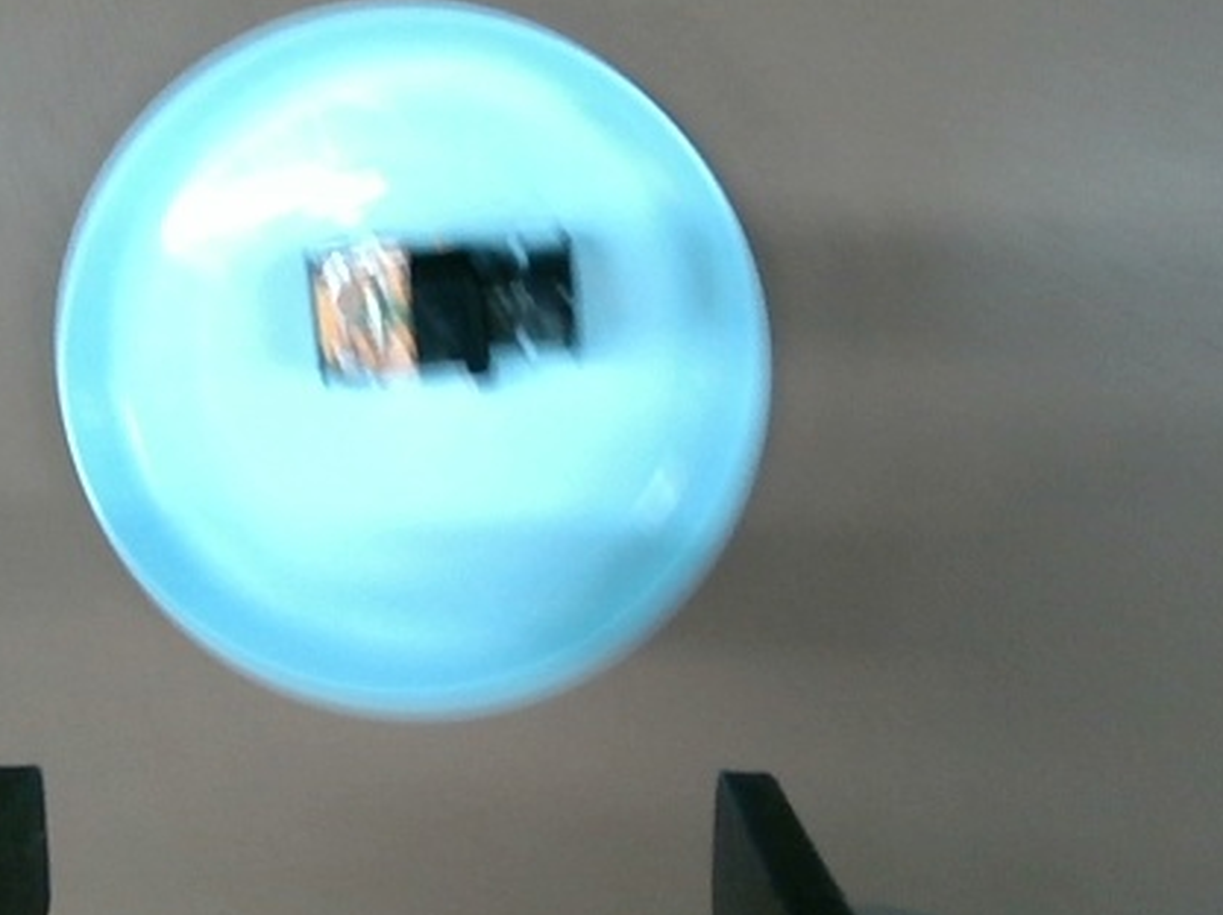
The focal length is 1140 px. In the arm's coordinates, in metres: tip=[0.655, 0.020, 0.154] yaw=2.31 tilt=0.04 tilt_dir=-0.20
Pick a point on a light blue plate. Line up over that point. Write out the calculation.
Light blue plate: at (438, 541)
Spot straight below the gripper: (434, 565)
Error right in the image ~ 0.002 m
Error up in the image ~ 0.006 m
Image right, in the arm's axes = (cos(yaw), sin(yaw)) = (cos(2.31), sin(2.31)) = (-0.674, 0.739)
Image up, in the arm's axes = (-sin(yaw), cos(yaw)) = (-0.739, -0.674)
Move = error right * image right + error up * image up = 0.002 * (-0.674, 0.739) + 0.006 * (-0.739, -0.674) = (-0.006, -0.003) m
New position = tip + move = (0.655, 0.020) + (-0.006, -0.003) = (0.649, 0.017) m
Length of the move = sqrt((-0.006)**2 + (-0.003)**2) = 0.007 m
Already lined up (within 0.02 m)? 0.007 < 0.02, so yes
